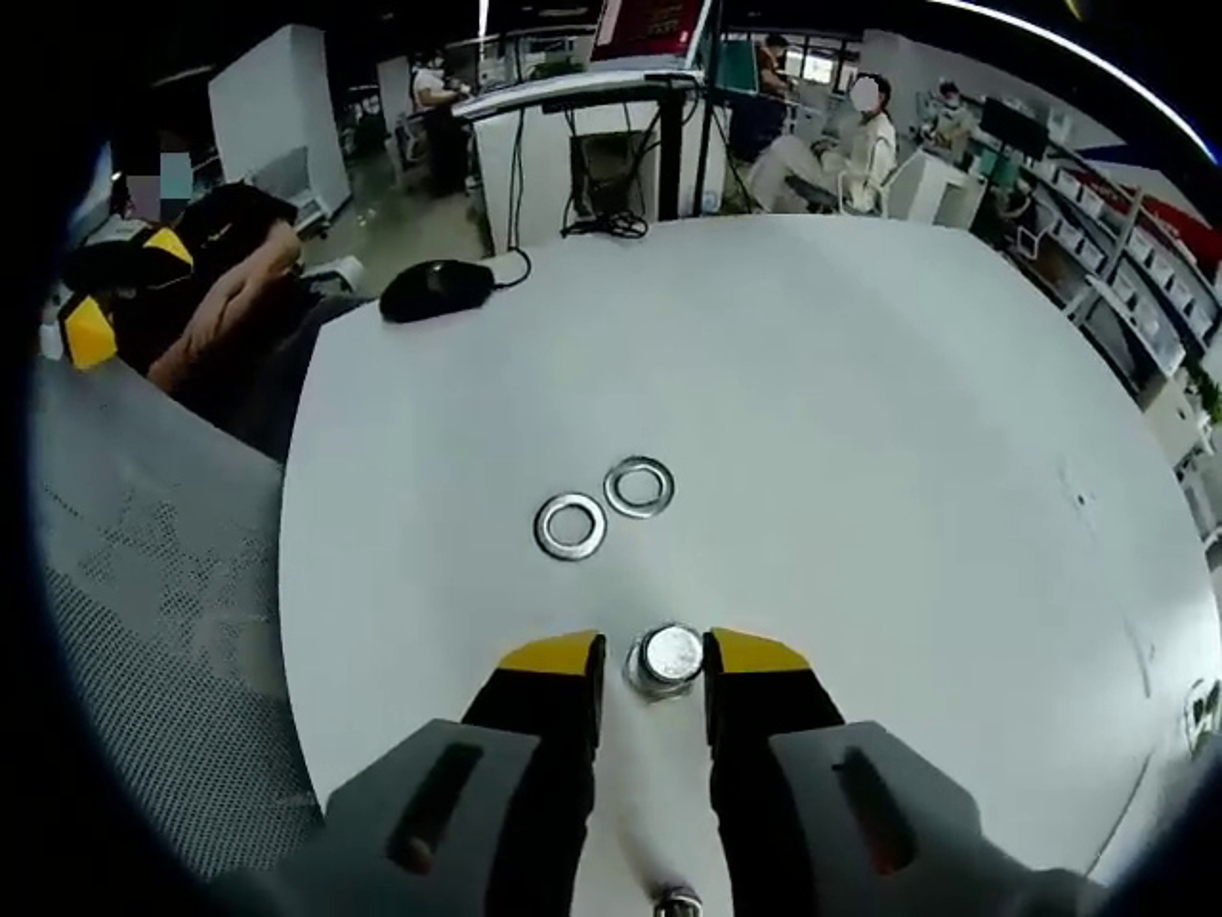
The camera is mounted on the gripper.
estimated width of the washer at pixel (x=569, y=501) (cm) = 3
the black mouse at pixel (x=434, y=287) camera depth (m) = 0.28
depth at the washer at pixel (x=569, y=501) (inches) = 8
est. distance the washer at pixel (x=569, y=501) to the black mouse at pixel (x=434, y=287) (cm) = 23
